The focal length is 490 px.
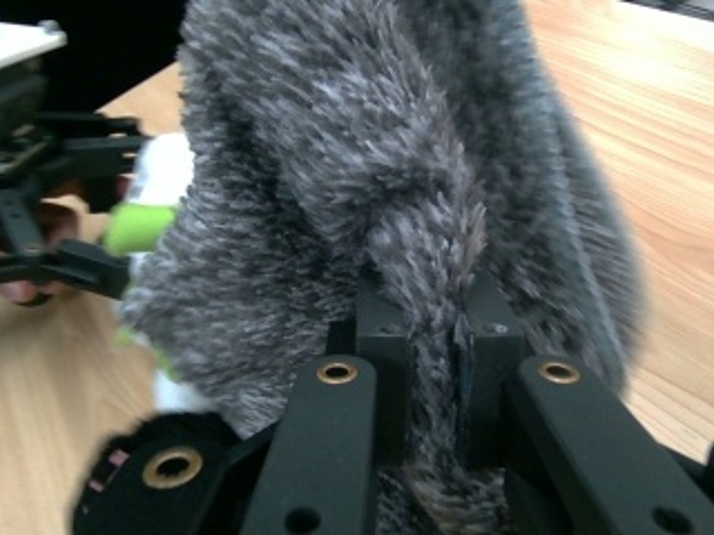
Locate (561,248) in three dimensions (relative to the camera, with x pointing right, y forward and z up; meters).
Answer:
(0.043, 0.101, 0.004)

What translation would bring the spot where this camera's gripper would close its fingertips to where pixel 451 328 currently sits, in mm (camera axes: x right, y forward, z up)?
(2, -29, -4)

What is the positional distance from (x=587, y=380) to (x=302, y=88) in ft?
0.228

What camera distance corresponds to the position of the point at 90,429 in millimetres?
272

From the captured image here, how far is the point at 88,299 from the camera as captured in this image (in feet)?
1.100

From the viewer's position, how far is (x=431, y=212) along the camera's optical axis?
3.37 inches

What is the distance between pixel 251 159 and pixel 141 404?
22.0cm

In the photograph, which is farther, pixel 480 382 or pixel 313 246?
pixel 313 246

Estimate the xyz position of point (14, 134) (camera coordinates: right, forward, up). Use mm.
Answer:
(-171, 249, 67)

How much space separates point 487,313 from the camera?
8.1 cm

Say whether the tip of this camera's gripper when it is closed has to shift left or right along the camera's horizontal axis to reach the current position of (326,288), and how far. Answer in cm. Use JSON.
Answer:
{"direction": "left", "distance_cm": 2.0}

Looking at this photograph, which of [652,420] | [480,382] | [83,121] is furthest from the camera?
[83,121]

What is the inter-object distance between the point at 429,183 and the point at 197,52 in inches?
2.09

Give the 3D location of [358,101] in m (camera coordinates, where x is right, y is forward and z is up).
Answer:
(0.000, 0.087, 0.030)

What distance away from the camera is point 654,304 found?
0.226 metres

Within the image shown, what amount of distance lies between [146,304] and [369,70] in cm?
7.4

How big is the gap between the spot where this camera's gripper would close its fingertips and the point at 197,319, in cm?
5.1

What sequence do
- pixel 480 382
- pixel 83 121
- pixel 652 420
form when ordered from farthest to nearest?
pixel 83 121 → pixel 652 420 → pixel 480 382

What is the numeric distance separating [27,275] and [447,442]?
230mm

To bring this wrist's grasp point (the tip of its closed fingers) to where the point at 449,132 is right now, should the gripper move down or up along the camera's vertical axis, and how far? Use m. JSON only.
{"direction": "up", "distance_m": 0.031}

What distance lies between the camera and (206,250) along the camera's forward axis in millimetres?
106

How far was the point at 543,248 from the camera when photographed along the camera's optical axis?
0.336ft

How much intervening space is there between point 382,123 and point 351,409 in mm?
50

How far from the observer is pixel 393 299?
0.282 feet

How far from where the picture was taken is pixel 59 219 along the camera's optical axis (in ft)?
0.957

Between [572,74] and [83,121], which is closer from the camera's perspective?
[83,121]

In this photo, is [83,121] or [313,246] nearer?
[313,246]
